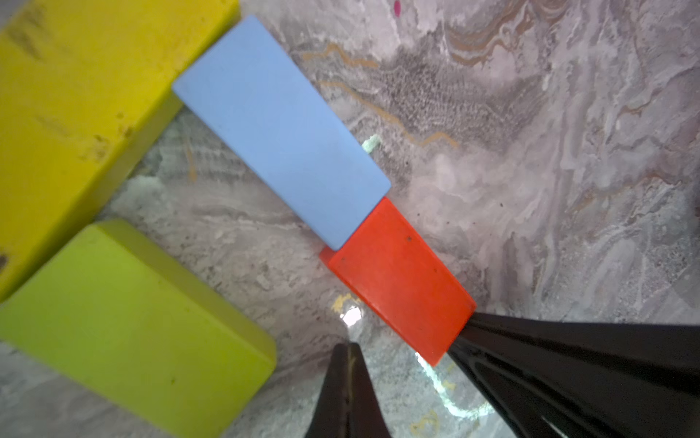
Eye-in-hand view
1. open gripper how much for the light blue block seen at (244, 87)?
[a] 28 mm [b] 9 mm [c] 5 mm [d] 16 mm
a
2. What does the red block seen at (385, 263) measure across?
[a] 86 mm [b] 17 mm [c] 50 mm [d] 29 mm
d
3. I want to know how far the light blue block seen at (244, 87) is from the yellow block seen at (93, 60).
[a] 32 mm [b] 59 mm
a
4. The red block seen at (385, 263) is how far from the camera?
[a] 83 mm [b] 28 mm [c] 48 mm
a
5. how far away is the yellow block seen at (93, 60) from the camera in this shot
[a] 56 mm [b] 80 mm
a
